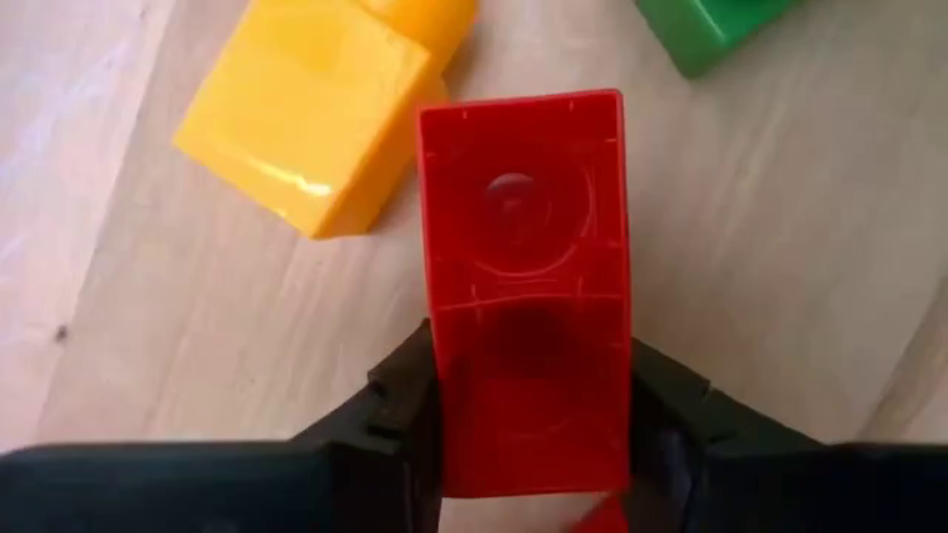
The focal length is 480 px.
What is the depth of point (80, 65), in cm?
11.5
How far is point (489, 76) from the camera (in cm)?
10.8
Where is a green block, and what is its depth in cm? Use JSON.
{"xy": [711, 30], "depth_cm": 8.9}
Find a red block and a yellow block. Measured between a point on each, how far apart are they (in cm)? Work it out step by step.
Red block: pixel (517, 267), depth ≈ 7.4 cm
Yellow block: pixel (310, 120), depth ≈ 8.3 cm
Offset across the image ≈ 4.3 cm
Depth offset = 8.3 - 7.4 = 0.9 cm
Total distance = √(offset across the image² + depth offset²) = √(4.3² + 0.9²) = 4.4 cm
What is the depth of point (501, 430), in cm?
7.8
